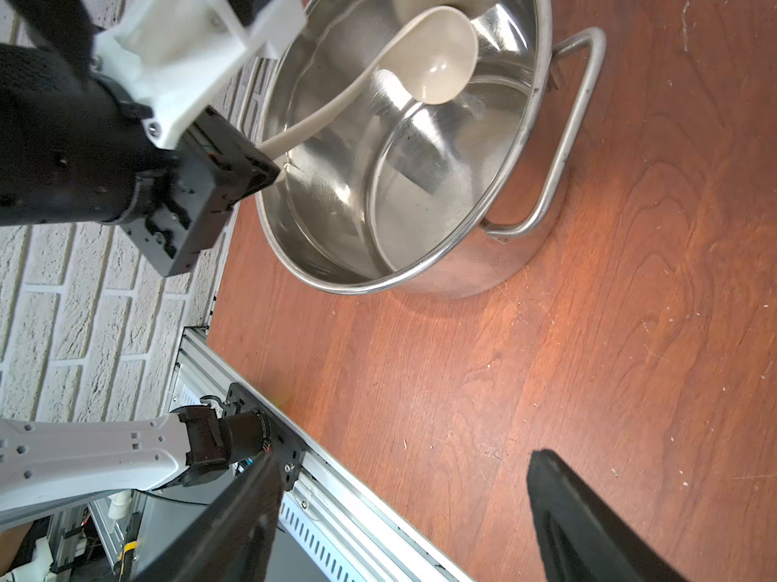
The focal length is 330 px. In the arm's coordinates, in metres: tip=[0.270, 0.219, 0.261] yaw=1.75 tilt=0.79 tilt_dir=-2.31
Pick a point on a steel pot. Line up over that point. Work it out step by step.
Steel pot: pixel (372, 215)
Going straight down, the gripper lands at: (548, 377)
Gap right in the picture ~ -0.208 m
Gap up in the picture ~ 0.183 m
Picture right, in the arm's axes = (cos(yaw), sin(yaw)) = (cos(1.75), sin(1.75)) = (-0.178, 0.984)
Picture up, in the arm's axes = (-sin(yaw), cos(yaw)) = (-0.984, -0.178)
Move = gap right * picture right + gap up * picture up = -0.208 * (-0.178, 0.984) + 0.183 * (-0.984, -0.178) = (-0.143, -0.237) m
Goal = tip + move = (0.270, 0.219) + (-0.143, -0.237) = (0.127, -0.018) m
Length of the move = sqrt((-0.143)**2 + (-0.237)**2) = 0.277 m
Lined up already (within 0.02 m)? 0.277 >= 0.02, so no
